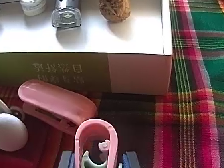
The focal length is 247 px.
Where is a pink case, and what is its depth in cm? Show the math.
Pixel: (57, 104)
Edge pixels: (46, 123), (63, 88)
Apparent size = √((63 − 46)² + (123 − 88)²) = 39 px
Real size ≈ 2.4 cm
Depth = focal length × real size ÷ apparent size = 247 × 2.4 ÷ 39 = 15.2 cm
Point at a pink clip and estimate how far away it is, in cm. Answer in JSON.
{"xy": [95, 148], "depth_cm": 12.5}
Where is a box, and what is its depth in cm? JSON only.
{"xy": [138, 72], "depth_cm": 15.0}
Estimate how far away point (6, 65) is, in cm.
16.4
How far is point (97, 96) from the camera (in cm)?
16.8
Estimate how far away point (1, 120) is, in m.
0.137
